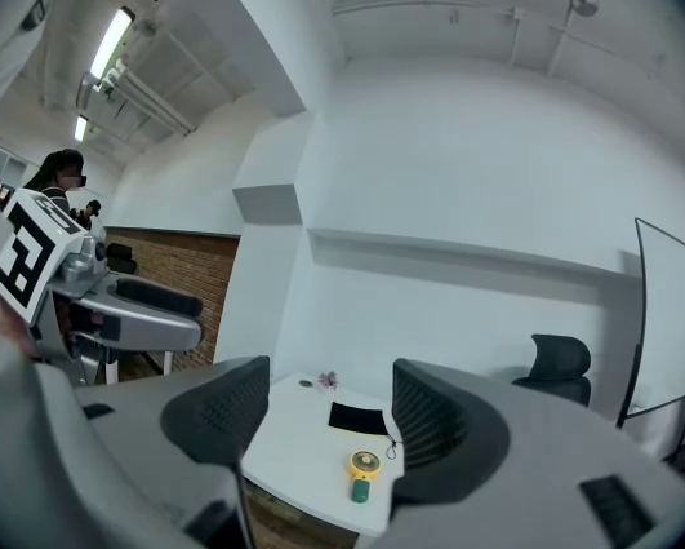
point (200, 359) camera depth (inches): 47.5
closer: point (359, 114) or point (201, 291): point (359, 114)
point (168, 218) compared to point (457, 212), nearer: point (457, 212)
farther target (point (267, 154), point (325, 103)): point (325, 103)
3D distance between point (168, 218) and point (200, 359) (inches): 52.8
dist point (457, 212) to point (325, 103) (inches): 42.3
